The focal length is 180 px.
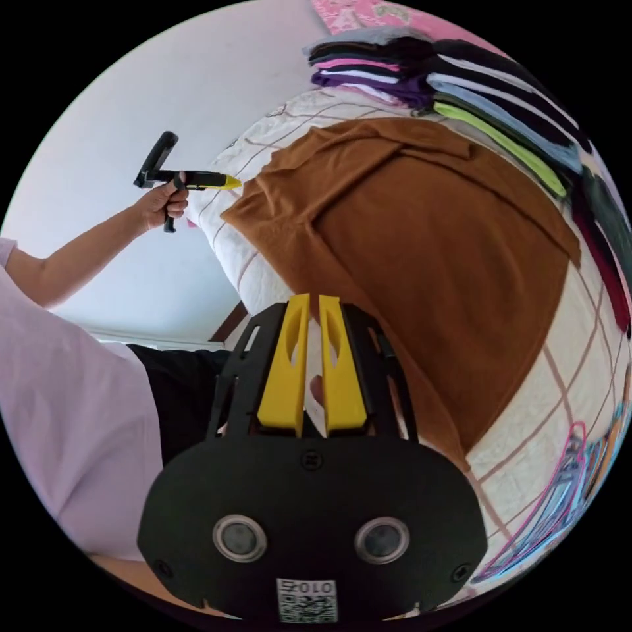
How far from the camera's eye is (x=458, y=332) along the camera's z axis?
0.192 m

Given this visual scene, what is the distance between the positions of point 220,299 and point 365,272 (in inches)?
49.77

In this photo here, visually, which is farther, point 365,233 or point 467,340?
point 365,233

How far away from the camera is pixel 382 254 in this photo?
250 millimetres

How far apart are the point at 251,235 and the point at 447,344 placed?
396 mm

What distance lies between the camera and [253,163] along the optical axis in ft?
1.573

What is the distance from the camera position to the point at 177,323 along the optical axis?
3.724ft

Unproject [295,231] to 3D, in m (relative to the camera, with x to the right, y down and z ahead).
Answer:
(-0.038, -0.165, 0.312)

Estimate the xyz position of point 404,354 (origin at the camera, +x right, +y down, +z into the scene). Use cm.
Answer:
(11.1, 4.1, 21.7)

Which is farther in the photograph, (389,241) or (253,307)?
(253,307)

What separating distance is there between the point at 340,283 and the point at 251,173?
54.3 cm

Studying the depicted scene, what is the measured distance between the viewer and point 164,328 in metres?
1.084

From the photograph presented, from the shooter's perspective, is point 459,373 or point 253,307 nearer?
point 459,373

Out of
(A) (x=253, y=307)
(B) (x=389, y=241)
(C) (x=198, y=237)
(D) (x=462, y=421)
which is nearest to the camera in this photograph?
(D) (x=462, y=421)

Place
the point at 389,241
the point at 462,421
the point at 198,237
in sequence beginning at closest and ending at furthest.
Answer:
the point at 462,421 < the point at 389,241 < the point at 198,237

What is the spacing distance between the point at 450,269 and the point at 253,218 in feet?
1.312

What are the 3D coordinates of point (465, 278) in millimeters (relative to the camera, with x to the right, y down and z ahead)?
(197, -57, 194)

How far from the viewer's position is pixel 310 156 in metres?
0.359

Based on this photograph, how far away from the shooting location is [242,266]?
39.3cm

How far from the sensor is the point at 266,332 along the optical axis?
9.1 centimetres

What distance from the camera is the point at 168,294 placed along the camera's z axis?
3.040 ft

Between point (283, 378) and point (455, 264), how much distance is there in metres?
0.259
